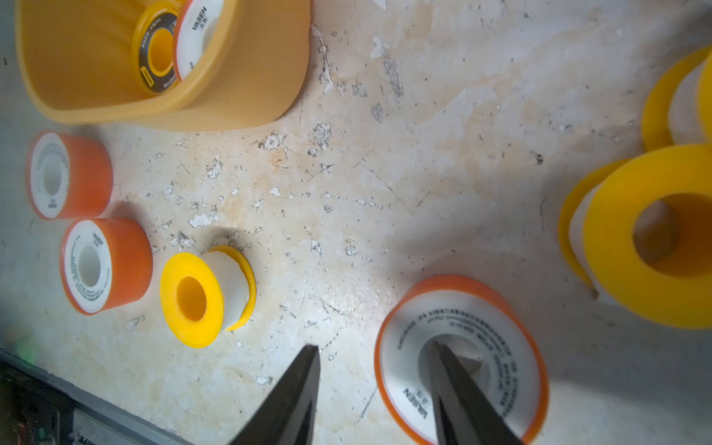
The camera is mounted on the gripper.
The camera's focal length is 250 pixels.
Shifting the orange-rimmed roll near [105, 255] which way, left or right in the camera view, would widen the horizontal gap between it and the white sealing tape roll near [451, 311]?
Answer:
Left.
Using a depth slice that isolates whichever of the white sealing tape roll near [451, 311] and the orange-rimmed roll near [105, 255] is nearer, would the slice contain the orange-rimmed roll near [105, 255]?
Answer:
No.
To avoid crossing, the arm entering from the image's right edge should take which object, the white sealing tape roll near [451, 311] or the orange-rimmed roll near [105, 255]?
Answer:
The white sealing tape roll.
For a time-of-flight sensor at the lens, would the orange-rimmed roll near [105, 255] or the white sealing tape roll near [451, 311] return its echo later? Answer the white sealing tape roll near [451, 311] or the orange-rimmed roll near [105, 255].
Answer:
The orange-rimmed roll.
